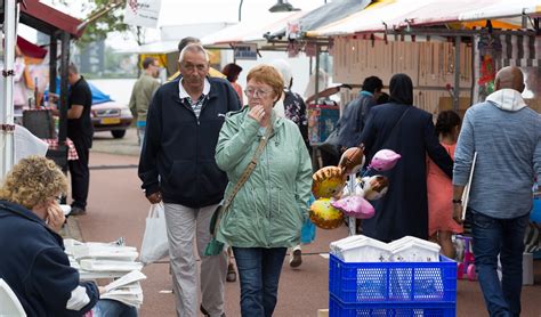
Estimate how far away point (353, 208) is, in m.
6.66
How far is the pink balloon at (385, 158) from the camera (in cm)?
689.5
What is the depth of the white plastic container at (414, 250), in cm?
588.3
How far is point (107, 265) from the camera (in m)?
5.55
